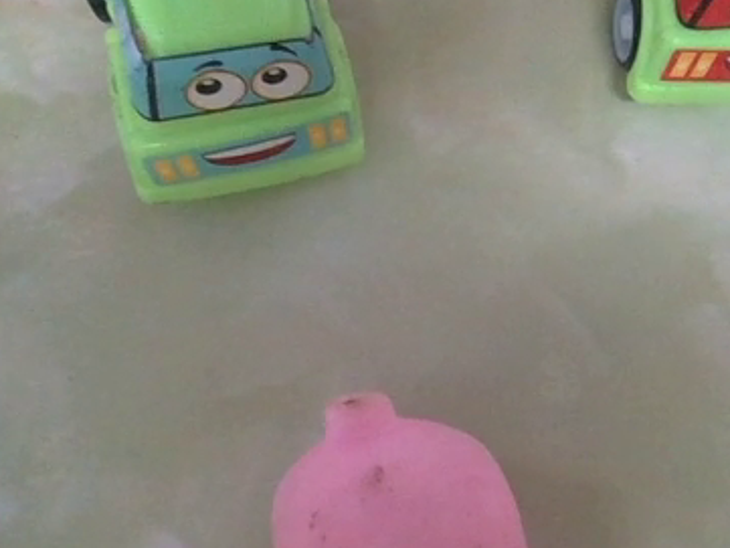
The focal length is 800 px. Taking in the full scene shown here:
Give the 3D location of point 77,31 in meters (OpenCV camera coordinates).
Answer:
(-0.040, -0.034, 0.118)

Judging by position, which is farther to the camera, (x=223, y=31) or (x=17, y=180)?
(x=17, y=180)

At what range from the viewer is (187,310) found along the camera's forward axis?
10.7 centimetres

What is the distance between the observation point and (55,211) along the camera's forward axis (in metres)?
0.112

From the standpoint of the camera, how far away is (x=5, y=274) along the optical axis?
11.0 centimetres

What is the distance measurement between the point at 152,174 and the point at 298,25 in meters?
0.027

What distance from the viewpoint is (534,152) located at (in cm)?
11.0

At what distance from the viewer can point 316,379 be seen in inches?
4.10

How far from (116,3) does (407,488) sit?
0.060 m

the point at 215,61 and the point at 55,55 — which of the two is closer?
the point at 215,61

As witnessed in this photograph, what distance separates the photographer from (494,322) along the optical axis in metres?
0.105

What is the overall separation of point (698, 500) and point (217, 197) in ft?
0.247

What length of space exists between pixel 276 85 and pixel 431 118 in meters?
0.028

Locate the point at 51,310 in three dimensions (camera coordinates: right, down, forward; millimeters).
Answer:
(-42, 5, 109)

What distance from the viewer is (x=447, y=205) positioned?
0.356 ft

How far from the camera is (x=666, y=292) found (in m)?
0.104

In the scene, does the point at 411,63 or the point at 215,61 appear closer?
the point at 215,61

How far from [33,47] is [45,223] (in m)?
0.026

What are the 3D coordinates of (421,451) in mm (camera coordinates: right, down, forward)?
(6, 19, 83)

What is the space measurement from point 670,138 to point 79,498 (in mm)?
92

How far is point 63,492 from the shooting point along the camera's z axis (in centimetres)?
10.3
